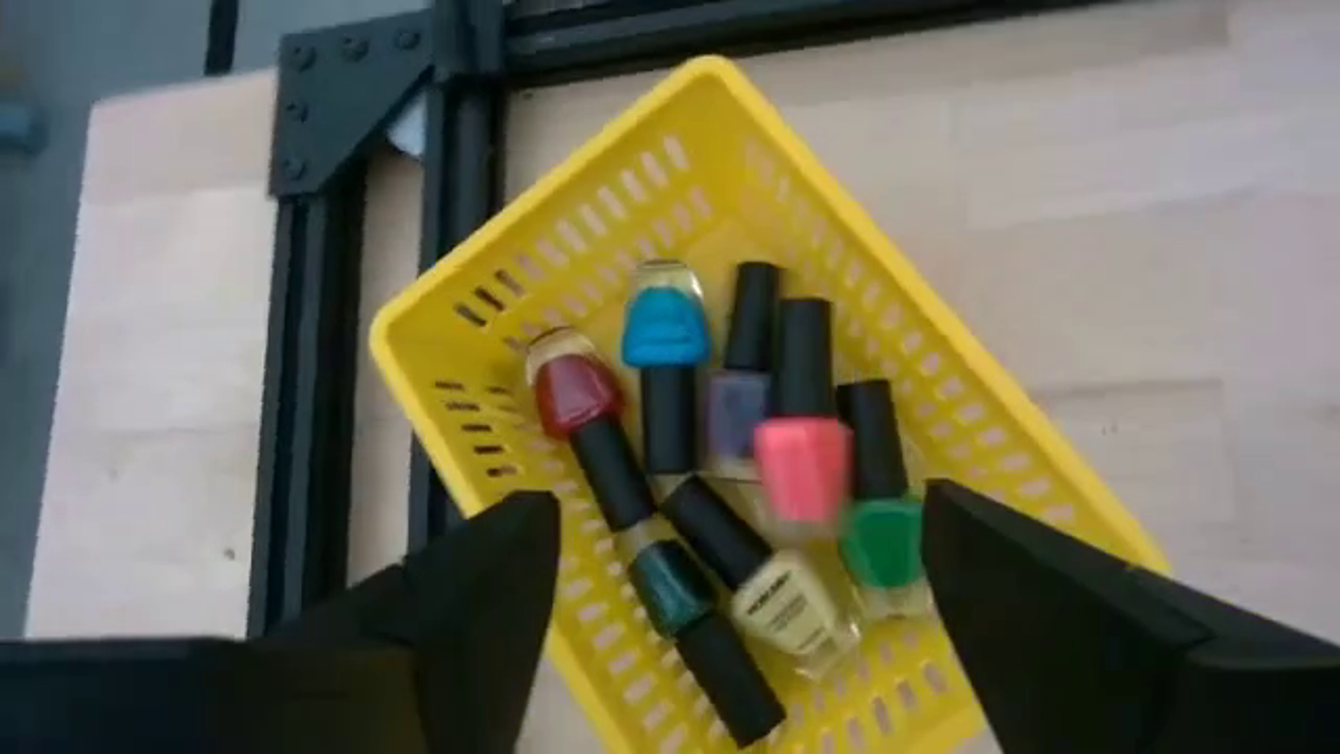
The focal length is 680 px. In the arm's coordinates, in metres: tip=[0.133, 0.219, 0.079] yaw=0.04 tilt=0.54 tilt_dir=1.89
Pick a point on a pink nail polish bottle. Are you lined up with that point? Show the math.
Pink nail polish bottle: at (800, 466)
Spot straight below the gripper: (759, 501)
Error right in the image ~ 0.010 m
Error up in the image ~ 0.010 m
Image right, in the arm's axes = (cos(yaw), sin(yaw)) = (cos(0.04), sin(0.04)) = (0.999, 0.040)
Image up, in the arm's axes = (-sin(yaw), cos(yaw)) = (-0.040, 0.999)
Move = error right * image right + error up * image up = 0.010 * (0.999, 0.040) + 0.010 * (-0.040, 0.999) = (0.010, 0.010) m
Goal = tip + move = (0.133, 0.219) + (0.010, 0.010) = (0.143, 0.229) m
Distance to move = sqrt(0.010**2 + 0.010**2) = 0.014 m
Lined up (within 0.02 m)? 0.014 < 0.02, so yes
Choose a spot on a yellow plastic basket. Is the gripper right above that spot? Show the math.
Yellow plastic basket: at (503, 315)
Spot straight below the gripper: (759, 501)
Error right in the image ~ -0.069 m
Error up in the image ~ 0.052 m
Image right, in the arm's axes = (cos(yaw), sin(yaw)) = (cos(0.04), sin(0.04)) = (0.999, 0.040)
Image up, in the arm's axes = (-sin(yaw), cos(yaw)) = (-0.040, 0.999)
Move = error right * image right + error up * image up = -0.069 * (0.999, 0.040) + 0.052 * (-0.040, 0.999) = (-0.071, 0.049) m
Goal = tip + move = (0.133, 0.219) + (-0.071, 0.049) = (0.062, 0.268) m
Distance to move = sqrt((-0.071)**2 + 0.049**2) = 0.086 m
Lined up (within 0.02 m)? 0.086 >= 0.02, so no
